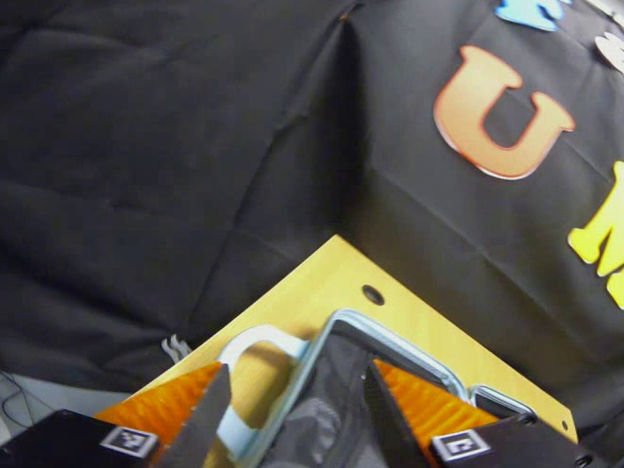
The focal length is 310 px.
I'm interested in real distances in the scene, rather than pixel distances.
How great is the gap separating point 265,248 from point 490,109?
2.084 ft

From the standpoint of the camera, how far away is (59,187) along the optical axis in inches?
15.13

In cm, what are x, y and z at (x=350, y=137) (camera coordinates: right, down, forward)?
(8.2, -23.2, 60.3)

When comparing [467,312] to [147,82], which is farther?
[467,312]

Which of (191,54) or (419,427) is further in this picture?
(191,54)

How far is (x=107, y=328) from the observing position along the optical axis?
1.923 feet

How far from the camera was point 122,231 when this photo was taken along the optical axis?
0.521 m

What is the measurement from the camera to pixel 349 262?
1.837ft

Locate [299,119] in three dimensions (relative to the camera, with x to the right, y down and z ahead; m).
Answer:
(-0.026, -0.282, 0.611)

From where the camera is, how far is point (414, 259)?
0.624 metres

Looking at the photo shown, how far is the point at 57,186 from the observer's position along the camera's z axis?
1.248ft

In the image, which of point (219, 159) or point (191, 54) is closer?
point (191, 54)

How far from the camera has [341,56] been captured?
21.56 inches

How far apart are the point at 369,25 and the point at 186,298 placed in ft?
2.860

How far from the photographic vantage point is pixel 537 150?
1.584 feet

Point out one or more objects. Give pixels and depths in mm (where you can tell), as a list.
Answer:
- small pale-blue suitcase (310, 450)
- wooden table (319, 275): 459 mm
- light handle (258, 341)

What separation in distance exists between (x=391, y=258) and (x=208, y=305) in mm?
489

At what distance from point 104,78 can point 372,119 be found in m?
0.516
